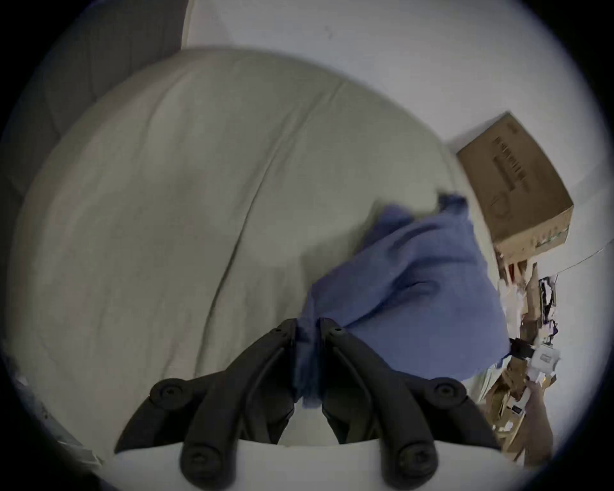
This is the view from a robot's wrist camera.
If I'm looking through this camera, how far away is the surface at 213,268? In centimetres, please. about 14.2 cm
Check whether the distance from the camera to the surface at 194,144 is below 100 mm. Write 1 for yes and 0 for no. 0
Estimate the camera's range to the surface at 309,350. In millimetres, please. about 91 mm
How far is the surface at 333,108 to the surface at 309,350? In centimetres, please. about 42.5 cm
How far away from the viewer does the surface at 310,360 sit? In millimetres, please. about 89 mm
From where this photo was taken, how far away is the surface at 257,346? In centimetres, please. about 7.7 cm
